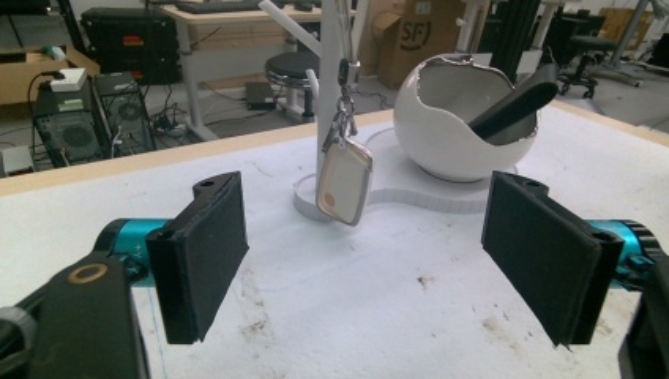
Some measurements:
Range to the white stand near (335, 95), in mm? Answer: 261 mm
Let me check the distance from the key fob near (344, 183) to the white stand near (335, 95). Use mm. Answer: 68 mm
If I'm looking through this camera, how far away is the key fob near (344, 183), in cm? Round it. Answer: 27 cm
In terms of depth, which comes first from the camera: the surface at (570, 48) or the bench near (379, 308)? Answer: the bench near (379, 308)
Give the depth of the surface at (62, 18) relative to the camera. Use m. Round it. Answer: 2.14 m
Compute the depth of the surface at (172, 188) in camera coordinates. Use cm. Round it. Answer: 32 cm
